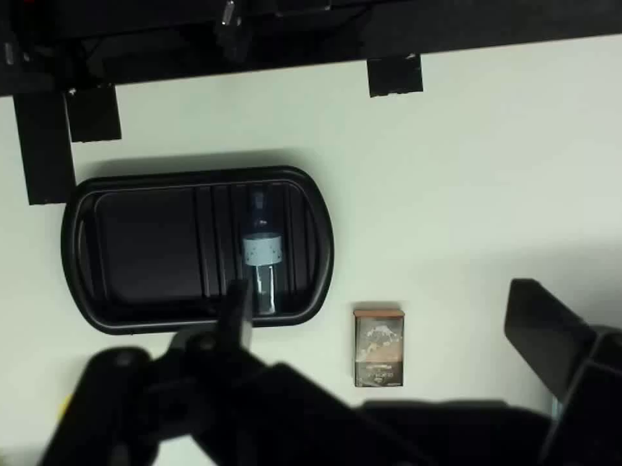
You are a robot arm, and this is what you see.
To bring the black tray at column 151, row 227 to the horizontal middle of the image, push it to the right.
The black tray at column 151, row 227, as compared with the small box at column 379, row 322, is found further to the left in the image.
